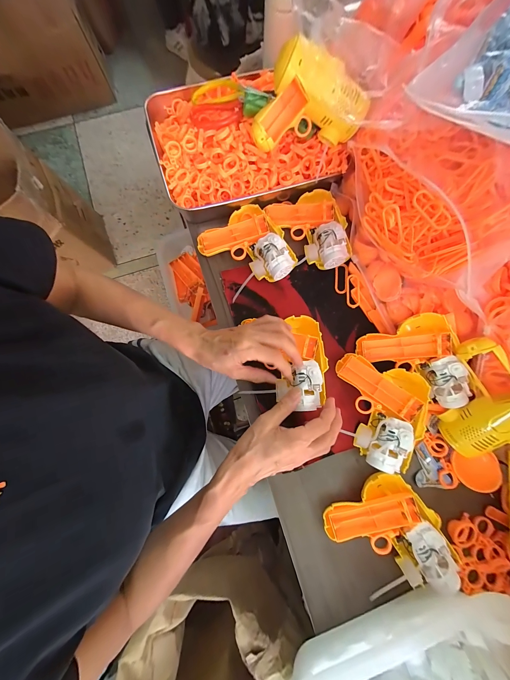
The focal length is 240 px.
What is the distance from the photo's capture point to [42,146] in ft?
4.129

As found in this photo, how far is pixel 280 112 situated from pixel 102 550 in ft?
1.740

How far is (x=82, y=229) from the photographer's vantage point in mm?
1062

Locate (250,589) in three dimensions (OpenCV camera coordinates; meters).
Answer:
(-0.008, 0.435, 0.424)

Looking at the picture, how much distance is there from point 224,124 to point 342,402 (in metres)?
0.454

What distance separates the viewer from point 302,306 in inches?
15.86

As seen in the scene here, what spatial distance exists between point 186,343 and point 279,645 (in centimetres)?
51.6

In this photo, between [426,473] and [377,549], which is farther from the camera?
[426,473]

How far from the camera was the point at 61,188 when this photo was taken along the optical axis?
92.4 cm

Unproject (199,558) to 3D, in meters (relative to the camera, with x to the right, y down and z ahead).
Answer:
(-0.111, 0.439, 0.490)

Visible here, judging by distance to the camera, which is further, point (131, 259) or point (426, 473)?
point (131, 259)

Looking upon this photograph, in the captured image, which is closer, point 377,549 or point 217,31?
point 377,549

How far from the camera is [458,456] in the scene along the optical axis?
348 millimetres

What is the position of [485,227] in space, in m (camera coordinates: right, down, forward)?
(0.260, -0.127, 0.275)

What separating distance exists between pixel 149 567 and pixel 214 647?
0.473 meters

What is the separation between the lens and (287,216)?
0.413 m

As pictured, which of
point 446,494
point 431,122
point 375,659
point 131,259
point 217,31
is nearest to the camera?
point 375,659

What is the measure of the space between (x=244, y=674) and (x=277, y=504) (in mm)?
427

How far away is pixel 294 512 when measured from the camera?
337 millimetres

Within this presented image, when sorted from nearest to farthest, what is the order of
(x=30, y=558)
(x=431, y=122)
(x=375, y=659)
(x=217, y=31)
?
(x=30, y=558), (x=375, y=659), (x=431, y=122), (x=217, y=31)

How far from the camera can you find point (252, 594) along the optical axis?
0.421 metres

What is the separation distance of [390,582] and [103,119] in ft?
6.855

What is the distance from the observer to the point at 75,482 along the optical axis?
18.3cm
